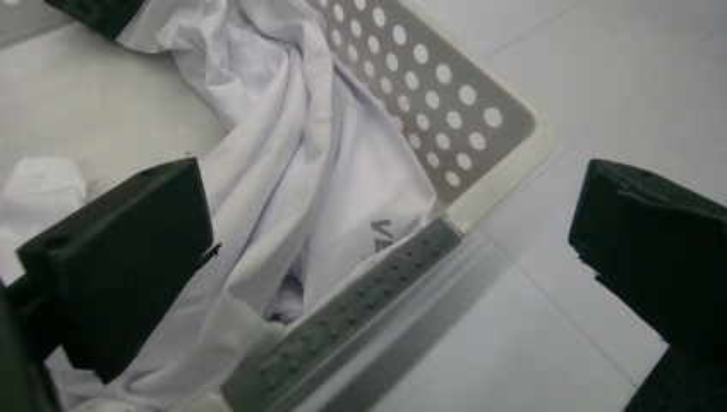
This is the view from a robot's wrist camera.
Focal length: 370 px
Camera distance of the surface at column 530, row 31?
Along the camera's viewing axis, the surface at column 530, row 31 is 30.2 cm out.
Does the surface at column 552, row 157 lie farther from the camera than the surface at column 187, row 217?
Yes
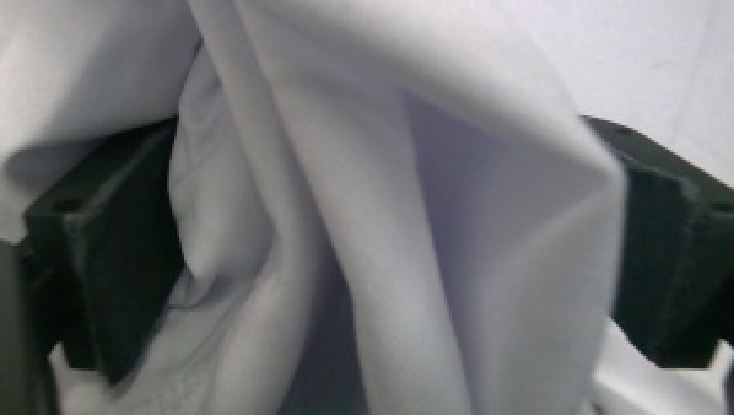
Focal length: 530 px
Camera distance of the surface at column 700, row 62?
Along the camera's viewing axis, the surface at column 700, row 62 is 19.2 cm out.
Does the surface at column 683, row 394 lie farther from the camera than the surface at column 676, row 138?
No
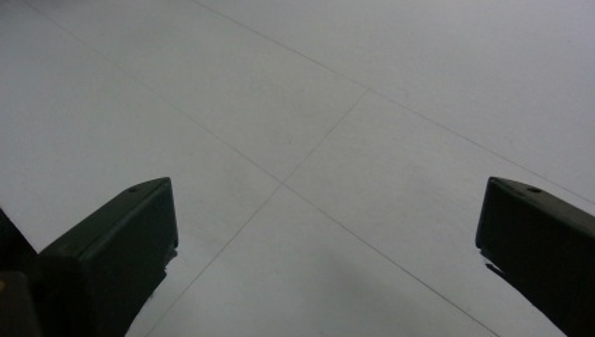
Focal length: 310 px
Camera distance of the surface at column 407, row 266?
Along the camera's viewing axis, the surface at column 407, row 266 is 15.2 cm out.
Does the surface at column 407, row 118 lie farther from the camera than the surface at column 167, row 49?
No
